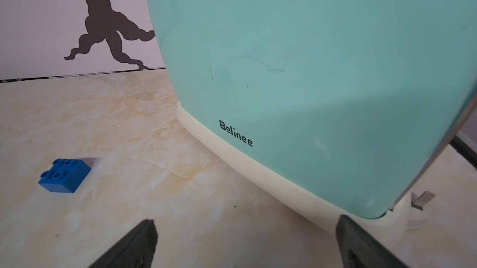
To grab the shiny mint-green toaster at (331, 64) from the side while staying clear of the small square dark blue brick at (66, 175), approach from its right or left side, camera's view? Answer in JSON.

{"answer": "right"}

If someone accidentally deleted half the image and the small square dark blue brick at (66, 175) vanished, which half went, right or left? Answer in JSON.

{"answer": "left"}

Comparing closeness to the camera, which of these claims is a mistake: the shiny mint-green toaster at (331, 64) is nearer or the small square dark blue brick at (66, 175) is nearer? Answer in JSON.

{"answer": "the small square dark blue brick is nearer"}

Suppose the shiny mint-green toaster at (331, 64) and the small square dark blue brick at (66, 175) traded spots. Would the shiny mint-green toaster at (331, 64) then be nearer the camera than the small square dark blue brick at (66, 175)? Answer in JSON.

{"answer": "no"}

